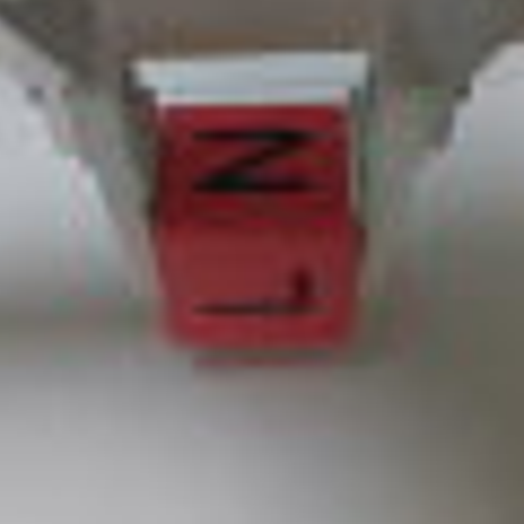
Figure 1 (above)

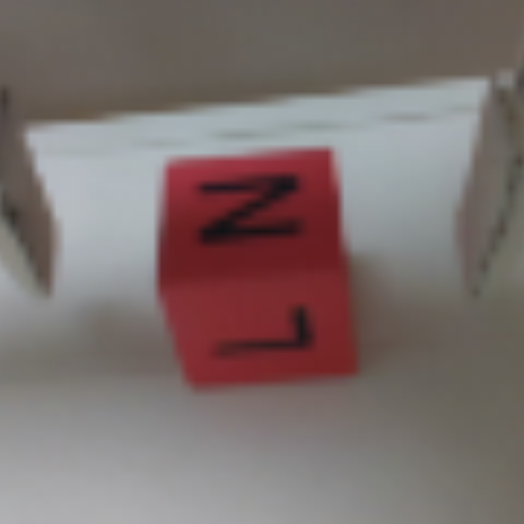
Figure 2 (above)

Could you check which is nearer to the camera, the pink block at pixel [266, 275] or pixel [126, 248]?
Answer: The pink block at pixel [266, 275] is closer.
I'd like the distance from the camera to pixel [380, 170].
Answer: I'd estimate 211 millimeters.
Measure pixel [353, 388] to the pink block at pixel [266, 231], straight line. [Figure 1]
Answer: It comes to 37 millimeters.
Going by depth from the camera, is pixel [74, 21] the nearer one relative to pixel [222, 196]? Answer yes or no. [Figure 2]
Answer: No
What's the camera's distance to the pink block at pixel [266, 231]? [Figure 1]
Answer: I'd say 162 millimeters.
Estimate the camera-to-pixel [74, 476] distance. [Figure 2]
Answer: I'd estimate 171 millimeters.
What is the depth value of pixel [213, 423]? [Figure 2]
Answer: About 176 millimeters from the camera.
